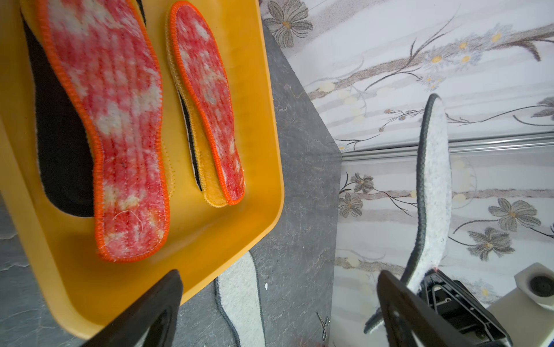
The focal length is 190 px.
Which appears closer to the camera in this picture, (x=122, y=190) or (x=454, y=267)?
(x=122, y=190)

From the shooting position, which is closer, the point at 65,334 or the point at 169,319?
the point at 169,319

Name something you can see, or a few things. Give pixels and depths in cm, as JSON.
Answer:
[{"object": "black insole", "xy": [59, 150], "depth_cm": 14.9}, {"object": "orange-yellow insole", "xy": [207, 176], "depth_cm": 24.3}]

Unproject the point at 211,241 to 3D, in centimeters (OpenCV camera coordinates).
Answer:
(-8.8, 8.1, 23.9)

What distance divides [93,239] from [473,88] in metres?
0.83

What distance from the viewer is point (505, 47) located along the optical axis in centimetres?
43.2

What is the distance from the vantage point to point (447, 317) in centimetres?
19.8

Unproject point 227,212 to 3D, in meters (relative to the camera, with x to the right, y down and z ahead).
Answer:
(-0.080, 0.057, 0.286)

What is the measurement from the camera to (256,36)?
262 mm

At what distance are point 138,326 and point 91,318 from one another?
0.10 metres

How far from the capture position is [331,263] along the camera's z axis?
2.331 ft

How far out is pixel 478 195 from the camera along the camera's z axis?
652 mm

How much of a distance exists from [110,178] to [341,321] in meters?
0.86

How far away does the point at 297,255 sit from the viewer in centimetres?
48.9

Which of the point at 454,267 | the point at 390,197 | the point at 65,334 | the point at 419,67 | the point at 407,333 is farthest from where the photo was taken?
the point at 390,197

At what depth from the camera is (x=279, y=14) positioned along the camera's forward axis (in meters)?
0.42

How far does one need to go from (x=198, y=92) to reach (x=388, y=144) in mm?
816

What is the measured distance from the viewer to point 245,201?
311 mm
